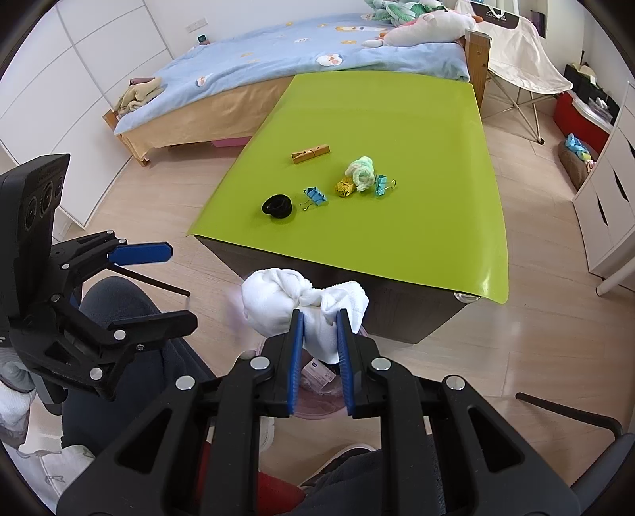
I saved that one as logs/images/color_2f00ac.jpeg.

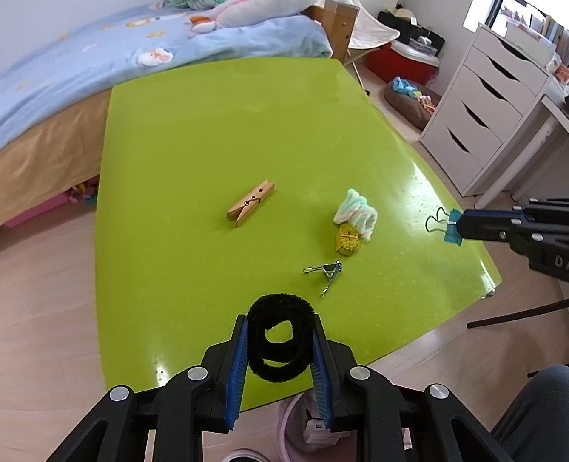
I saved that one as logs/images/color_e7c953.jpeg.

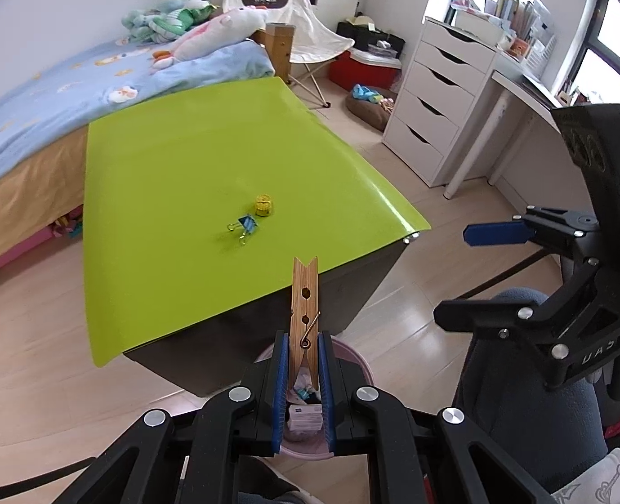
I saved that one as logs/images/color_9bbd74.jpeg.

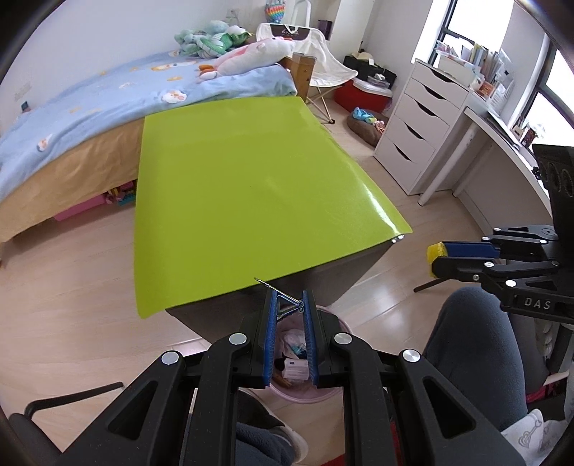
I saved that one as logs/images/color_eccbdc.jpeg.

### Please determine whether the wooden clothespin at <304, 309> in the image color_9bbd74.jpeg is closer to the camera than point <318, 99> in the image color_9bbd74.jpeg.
Yes

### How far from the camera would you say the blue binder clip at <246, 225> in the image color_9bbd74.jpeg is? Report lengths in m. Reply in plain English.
About 0.305 m.

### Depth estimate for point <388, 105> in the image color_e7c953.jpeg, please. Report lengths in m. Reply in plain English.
Roughly 1.238 m.

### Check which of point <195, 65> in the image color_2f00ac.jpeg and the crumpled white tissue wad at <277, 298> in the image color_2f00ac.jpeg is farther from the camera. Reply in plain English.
My answer is point <195, 65> in the image color_2f00ac.jpeg.

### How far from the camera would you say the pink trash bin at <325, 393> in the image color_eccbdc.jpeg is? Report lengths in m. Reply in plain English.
Approximately 0.367 m.

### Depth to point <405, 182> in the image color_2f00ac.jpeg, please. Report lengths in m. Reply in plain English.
About 0.309 m.

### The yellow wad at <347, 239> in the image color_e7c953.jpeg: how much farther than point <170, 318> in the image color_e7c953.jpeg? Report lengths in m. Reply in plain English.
by 0.047 m

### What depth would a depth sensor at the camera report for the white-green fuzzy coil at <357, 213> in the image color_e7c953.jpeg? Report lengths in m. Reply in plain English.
About 0.241 m.

